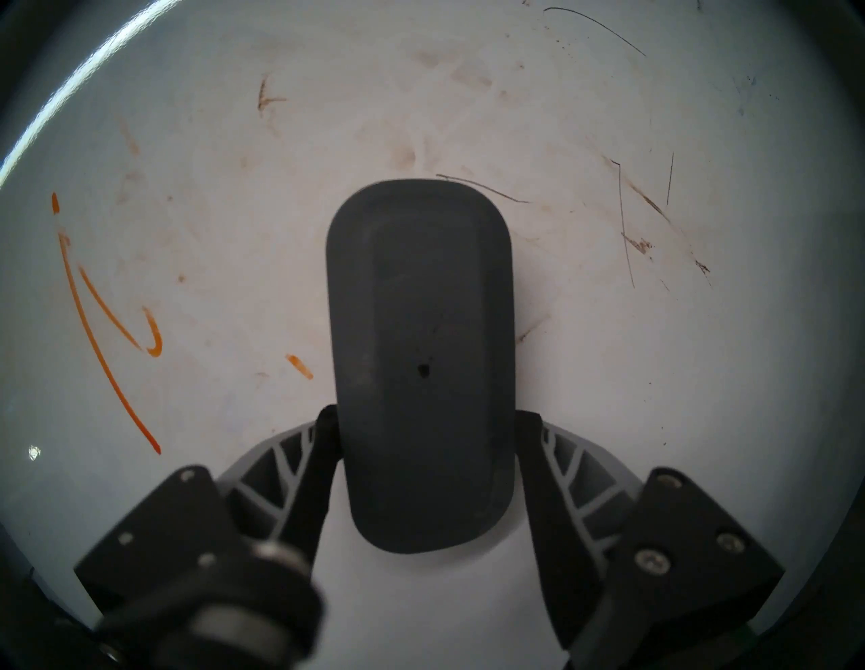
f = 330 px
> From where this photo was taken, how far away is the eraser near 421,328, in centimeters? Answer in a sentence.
From the lens, the eraser near 421,328 is about 9.6 cm away.
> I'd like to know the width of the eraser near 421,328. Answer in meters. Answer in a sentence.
To fit around the eraser near 421,328, the fingers should spread 0.057 m.
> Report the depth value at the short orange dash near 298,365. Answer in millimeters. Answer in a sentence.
From the lens, the short orange dash near 298,365 is about 116 mm away.
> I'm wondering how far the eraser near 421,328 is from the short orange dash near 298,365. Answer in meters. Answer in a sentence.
The Euclidean distance from the short orange dash near 298,365 to the eraser near 421,328 measures 0.051 m.
